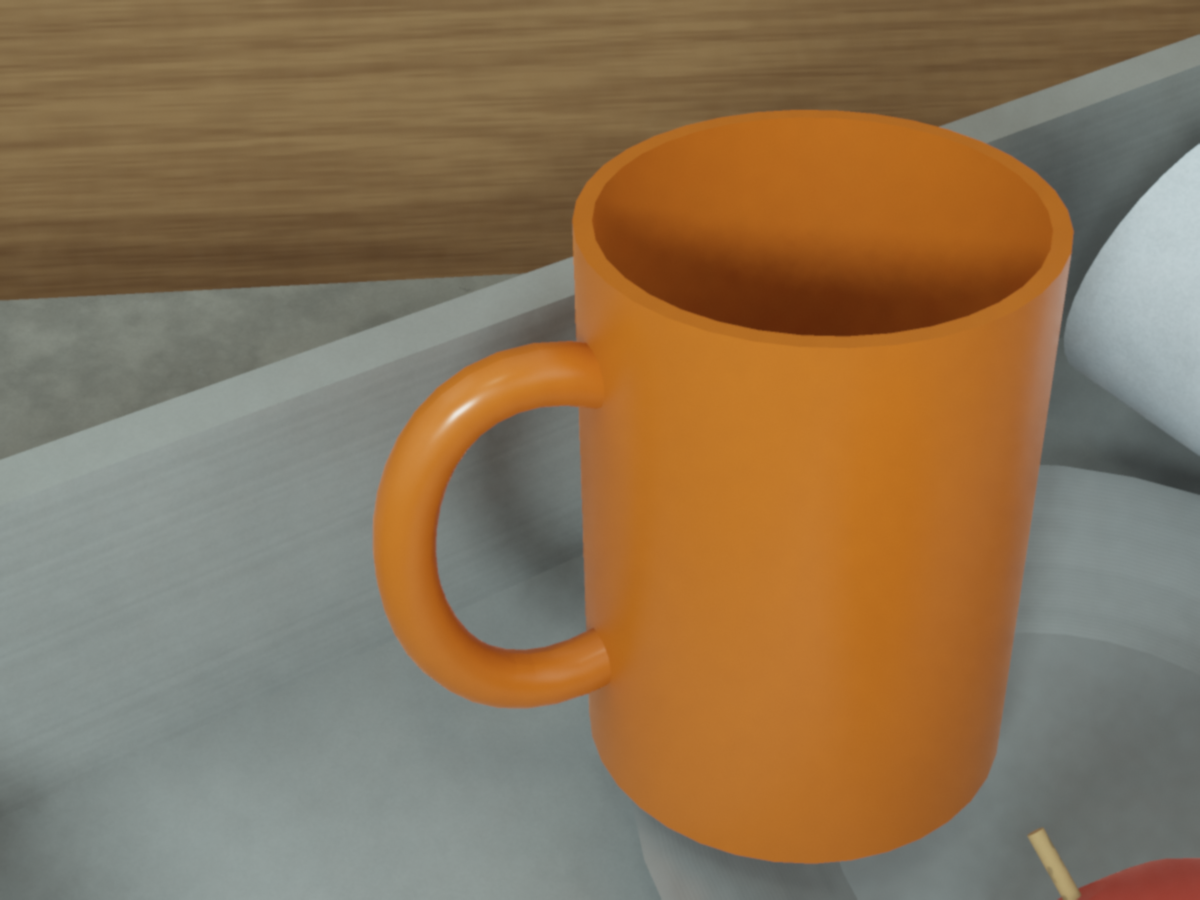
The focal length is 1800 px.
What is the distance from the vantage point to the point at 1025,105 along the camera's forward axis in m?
0.412

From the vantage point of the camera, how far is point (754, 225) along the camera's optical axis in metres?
0.314

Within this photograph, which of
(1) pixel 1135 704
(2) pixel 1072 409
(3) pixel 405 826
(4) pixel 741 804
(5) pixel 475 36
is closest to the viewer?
(4) pixel 741 804

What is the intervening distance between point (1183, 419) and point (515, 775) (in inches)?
6.32

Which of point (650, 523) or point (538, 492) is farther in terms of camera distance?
point (538, 492)

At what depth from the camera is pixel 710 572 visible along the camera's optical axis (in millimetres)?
272

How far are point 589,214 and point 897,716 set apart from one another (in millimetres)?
93

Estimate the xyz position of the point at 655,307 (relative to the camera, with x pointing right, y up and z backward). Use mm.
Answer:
(8, 20, -253)

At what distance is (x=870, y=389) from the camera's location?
0.813ft

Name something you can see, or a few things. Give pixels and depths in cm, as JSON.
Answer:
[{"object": "mug", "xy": [776, 475], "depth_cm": 25.7}]

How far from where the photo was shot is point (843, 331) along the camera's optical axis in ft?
1.068

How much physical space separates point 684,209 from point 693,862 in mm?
113

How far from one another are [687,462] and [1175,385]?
6.24 inches

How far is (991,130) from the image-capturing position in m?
0.403

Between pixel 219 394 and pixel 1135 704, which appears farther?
pixel 1135 704

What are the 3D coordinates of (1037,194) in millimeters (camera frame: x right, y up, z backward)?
(68, 40, -279)

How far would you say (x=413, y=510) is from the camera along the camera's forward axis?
0.272 metres

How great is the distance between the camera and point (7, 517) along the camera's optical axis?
293mm
